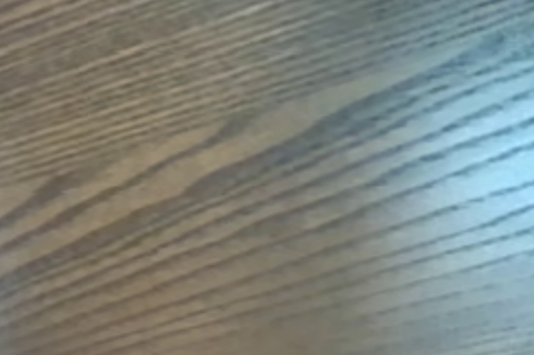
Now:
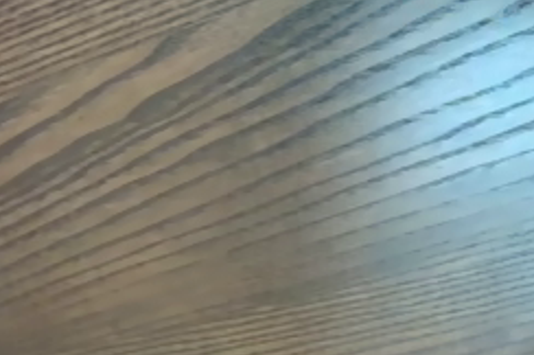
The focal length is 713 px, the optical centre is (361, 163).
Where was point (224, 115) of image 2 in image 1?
[278, 194]
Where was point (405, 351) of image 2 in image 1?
out of view
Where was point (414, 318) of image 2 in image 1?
out of view
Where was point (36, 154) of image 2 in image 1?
[95, 221]
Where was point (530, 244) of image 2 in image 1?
out of view
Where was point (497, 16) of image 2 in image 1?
out of view
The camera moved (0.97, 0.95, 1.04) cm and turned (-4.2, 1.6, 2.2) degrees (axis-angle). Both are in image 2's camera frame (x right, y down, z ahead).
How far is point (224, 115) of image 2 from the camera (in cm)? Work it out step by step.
In image 1: (278, 194)
Lens distortion: small
Corrected for the turn = (278, 194) rotated by (4.2, -1.6, -2.2) degrees = (258, 145)
Shift in x = 258 - 224 = 34 px
Pixels from centre = 258 - 361 = -103 px
Depth = (focal length * move right - pixels from centre * move ahead) / shift = (713 * 0.97 - (-103) * 1.04) / 34 = (691.61 - (-107.12)) / 34 = 798.73 / 34 = 23.5 cm
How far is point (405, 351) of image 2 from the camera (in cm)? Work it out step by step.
In image 1: out of view, so can't triangulate
Estimated depth ≈ 29.3 cm
